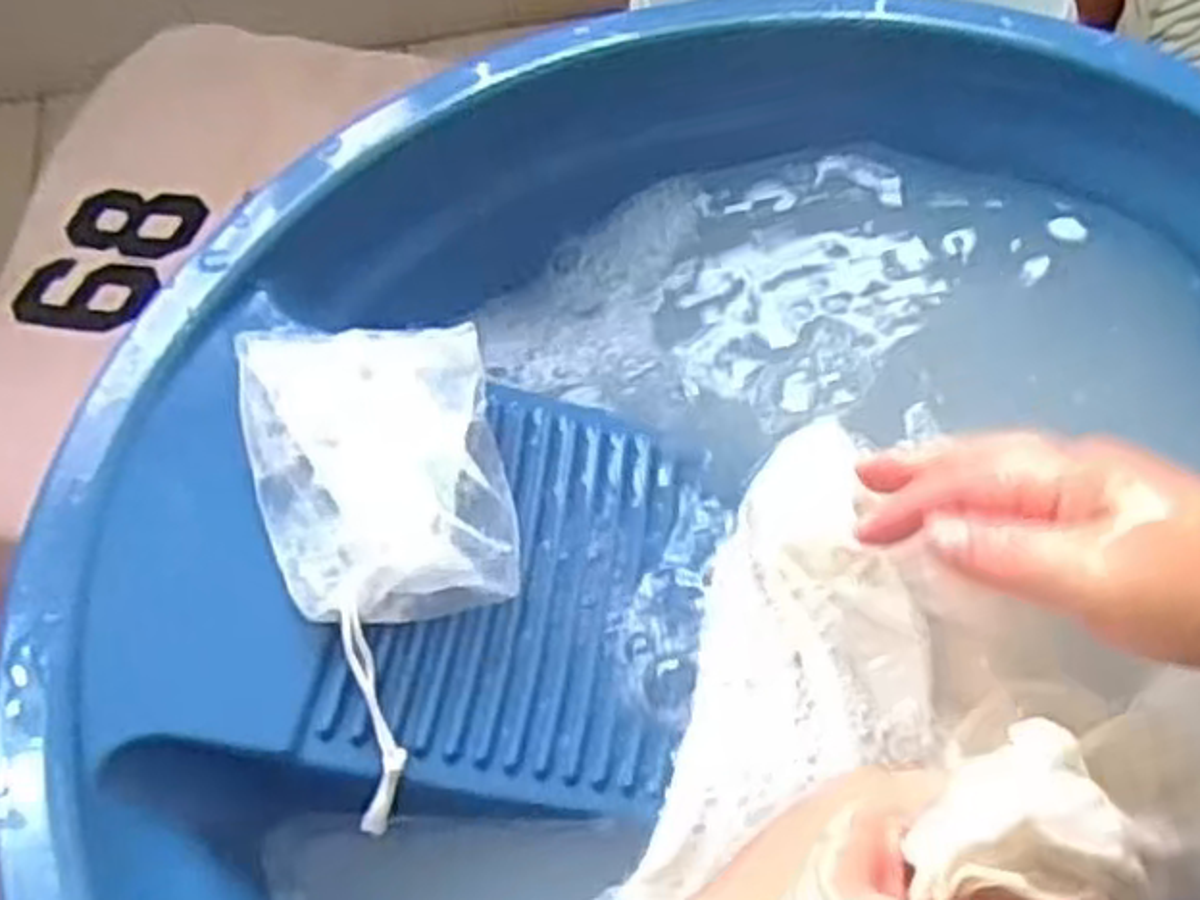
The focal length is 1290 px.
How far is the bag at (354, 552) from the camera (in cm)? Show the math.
Edges: (271, 329), (379, 835)
True size ≈ 17.2 cm
Size in the image = √((379 - 271)² + (835 - 329)²) = 517 px
Depth = focal length · true size / size in the image = 1290 · 17.2 / 517 = 42.9 cm
